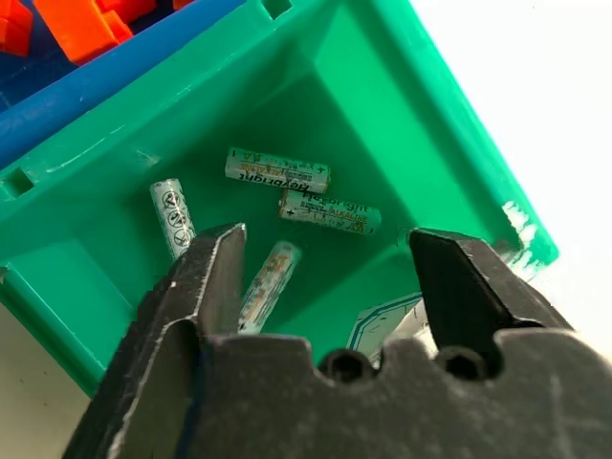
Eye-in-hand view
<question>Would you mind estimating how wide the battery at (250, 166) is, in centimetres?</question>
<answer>roughly 1.2 centimetres</answer>
